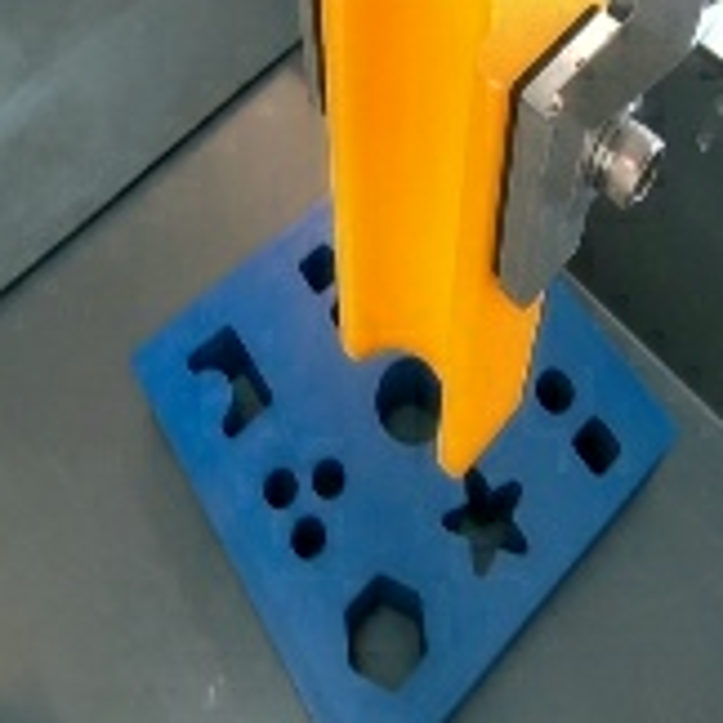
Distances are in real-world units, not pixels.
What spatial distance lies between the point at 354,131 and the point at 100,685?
1.106 ft

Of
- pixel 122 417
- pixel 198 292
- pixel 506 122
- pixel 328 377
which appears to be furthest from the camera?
pixel 198 292

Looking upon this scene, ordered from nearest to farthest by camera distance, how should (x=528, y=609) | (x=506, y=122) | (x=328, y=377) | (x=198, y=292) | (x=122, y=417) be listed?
1. (x=506, y=122)
2. (x=528, y=609)
3. (x=328, y=377)
4. (x=122, y=417)
5. (x=198, y=292)

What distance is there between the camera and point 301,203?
51.7cm

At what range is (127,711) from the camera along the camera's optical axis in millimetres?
397

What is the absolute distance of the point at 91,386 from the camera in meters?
0.469

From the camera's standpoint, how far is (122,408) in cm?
46.2

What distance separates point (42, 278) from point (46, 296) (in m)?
0.012

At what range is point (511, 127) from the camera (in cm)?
11.3

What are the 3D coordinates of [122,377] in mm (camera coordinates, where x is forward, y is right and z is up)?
(471, -157, -7)

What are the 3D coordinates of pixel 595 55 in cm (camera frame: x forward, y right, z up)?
(10.6, 3.7, 3.6)

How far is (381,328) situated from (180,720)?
274mm

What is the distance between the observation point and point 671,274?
0.432 meters

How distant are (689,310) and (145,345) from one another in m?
0.338

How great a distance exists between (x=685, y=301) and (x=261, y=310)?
26.7cm

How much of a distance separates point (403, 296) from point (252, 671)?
270 millimetres

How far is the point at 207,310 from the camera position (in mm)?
429

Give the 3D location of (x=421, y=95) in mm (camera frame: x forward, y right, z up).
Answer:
(144, 13, 42)

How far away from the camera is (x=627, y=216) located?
44.0 cm

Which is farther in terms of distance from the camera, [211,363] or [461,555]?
[211,363]

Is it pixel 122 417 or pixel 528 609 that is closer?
pixel 528 609

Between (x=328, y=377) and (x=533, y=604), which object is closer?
(x=533, y=604)

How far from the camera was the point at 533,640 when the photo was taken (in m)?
0.401
